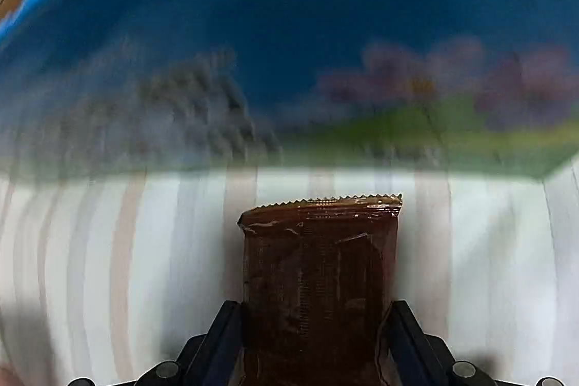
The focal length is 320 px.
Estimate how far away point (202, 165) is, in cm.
11.6
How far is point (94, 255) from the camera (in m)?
0.127
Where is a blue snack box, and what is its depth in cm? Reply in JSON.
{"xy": [316, 6], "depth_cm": 4.0}
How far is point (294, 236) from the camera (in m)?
0.101
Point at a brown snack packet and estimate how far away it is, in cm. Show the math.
Location: (316, 288)
Edges: (244, 304), (386, 308)
Span in the image = √((386 - 244)² + (308 - 304)²) = 142 px
Physical span ≈ 4.7 cm
Depth = focal length · physical span / span in the image = 320 · 4.7 / 142 = 10.6 cm
